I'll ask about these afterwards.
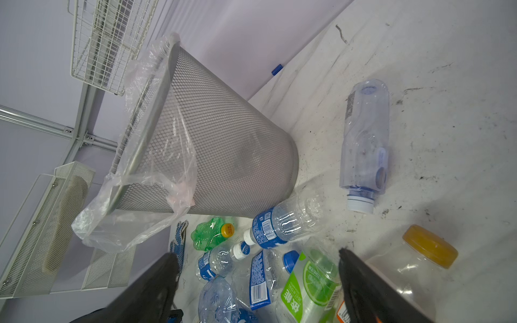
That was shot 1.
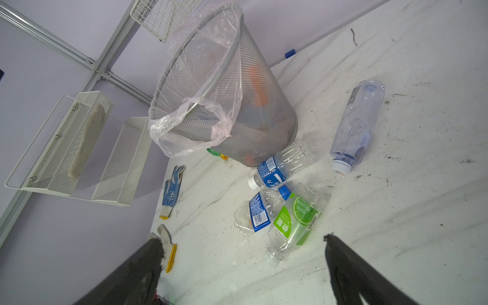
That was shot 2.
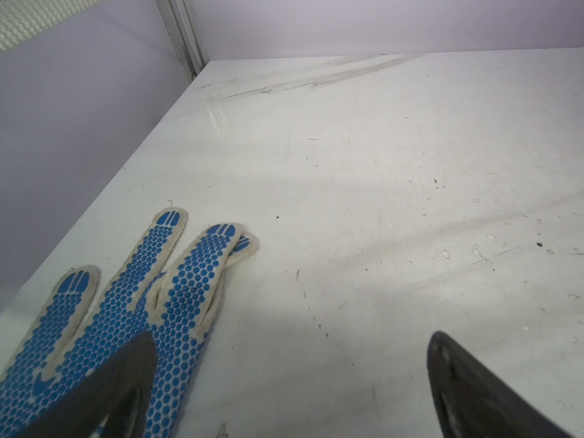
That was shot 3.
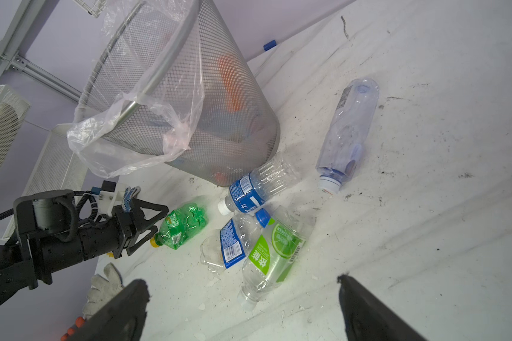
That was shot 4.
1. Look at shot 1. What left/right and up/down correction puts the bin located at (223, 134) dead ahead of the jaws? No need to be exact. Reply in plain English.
You'd go 4 cm to the left and 0 cm up.
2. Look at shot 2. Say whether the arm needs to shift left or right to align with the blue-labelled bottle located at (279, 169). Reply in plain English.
Right, I think.
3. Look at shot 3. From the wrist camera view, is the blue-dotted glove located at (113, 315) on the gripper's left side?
yes
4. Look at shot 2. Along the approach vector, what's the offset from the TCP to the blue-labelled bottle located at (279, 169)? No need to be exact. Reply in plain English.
26 cm.
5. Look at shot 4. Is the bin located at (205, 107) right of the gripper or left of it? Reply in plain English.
Pretty sure it's left.
